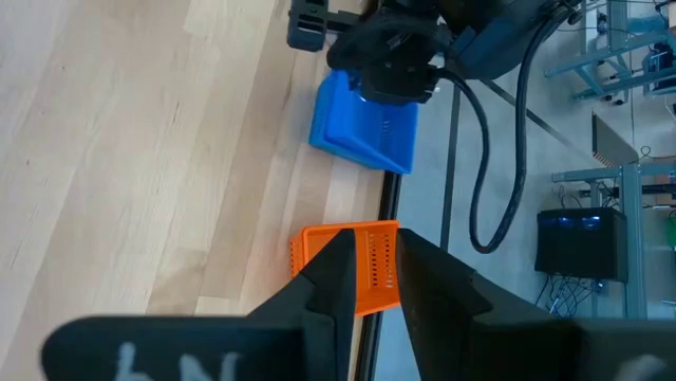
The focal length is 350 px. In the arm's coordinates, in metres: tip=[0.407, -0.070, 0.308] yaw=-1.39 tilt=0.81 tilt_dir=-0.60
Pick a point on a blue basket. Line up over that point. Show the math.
Blue basket: pixel (362, 128)
Where the gripper would land: (168, 252)
Offset right in the image ≈ 0.250 m
Offset up in the image ≈ 0.185 m
Image right, in the arm's axes = (cos(yaw), sin(yaw)) = (cos(-1.39), sin(-1.39)) = (0.180, -0.984)
Image up, in the arm's axes = (-sin(yaw), cos(yaw)) = (0.984, 0.180)
Move = offset right × image right + offset up × image up = 0.250 × (0.180, -0.984) + 0.185 × (0.984, 0.180) = (0.227, -0.213) m
New position = tip + move = (0.407, -0.070) + (0.227, -0.213) = (0.634, -0.283) m
Length of the move = √(0.227² + (-0.213)²) = 0.311 m
Lined up to begin with (within 0.02 m)? 0.311 ≥ 0.02, so no
